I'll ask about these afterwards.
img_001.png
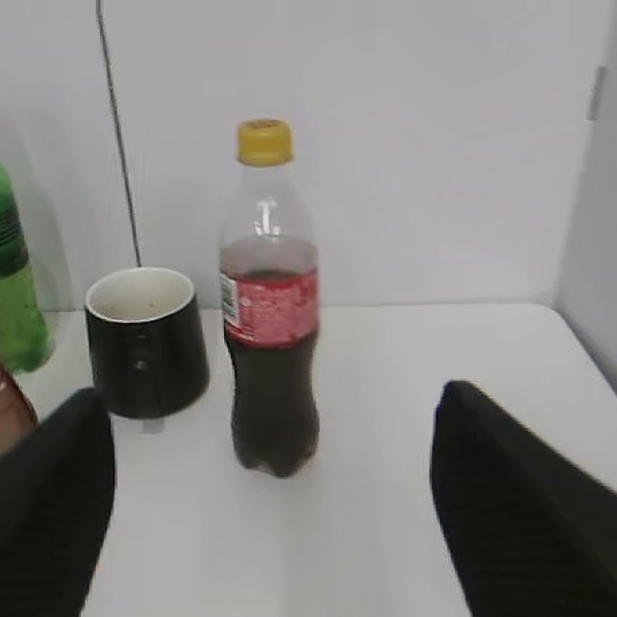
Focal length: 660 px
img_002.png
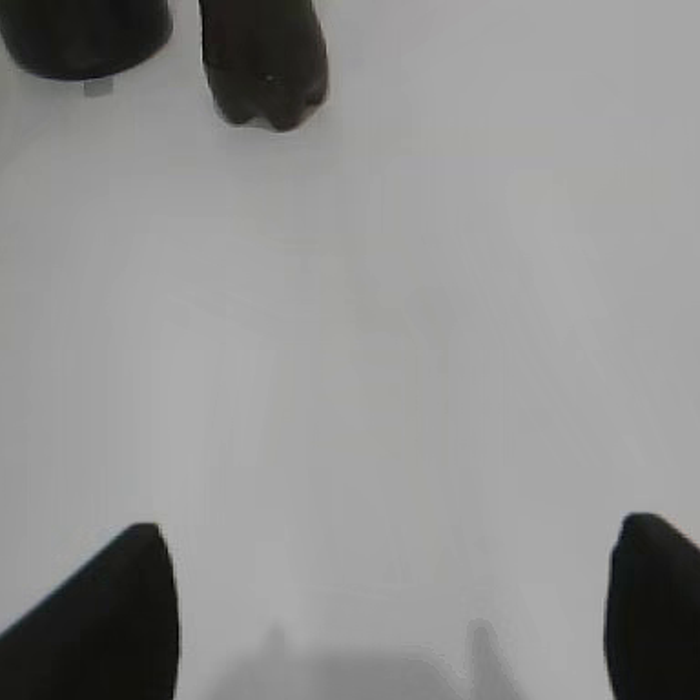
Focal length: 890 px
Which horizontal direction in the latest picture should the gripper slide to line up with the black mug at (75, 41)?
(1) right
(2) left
2
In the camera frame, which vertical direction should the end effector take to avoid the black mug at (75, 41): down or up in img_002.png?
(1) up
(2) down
2
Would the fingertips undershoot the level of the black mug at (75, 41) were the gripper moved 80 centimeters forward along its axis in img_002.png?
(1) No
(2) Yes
1
